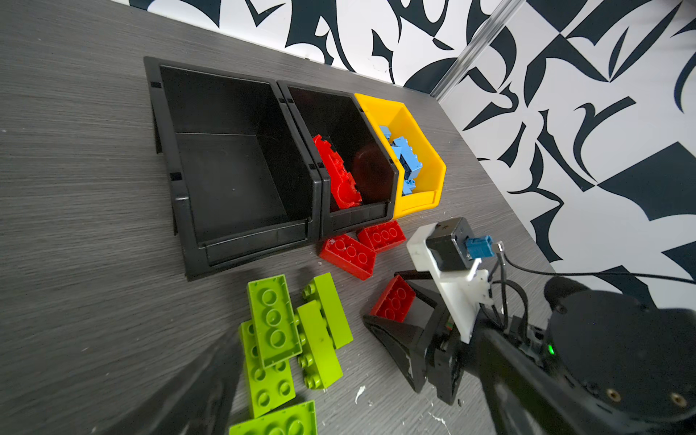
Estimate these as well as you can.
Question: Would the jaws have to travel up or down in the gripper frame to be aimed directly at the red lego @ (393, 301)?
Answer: Down.

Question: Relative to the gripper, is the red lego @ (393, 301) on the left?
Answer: Nope.

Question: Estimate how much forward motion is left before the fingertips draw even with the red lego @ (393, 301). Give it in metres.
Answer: About 0.156 m.

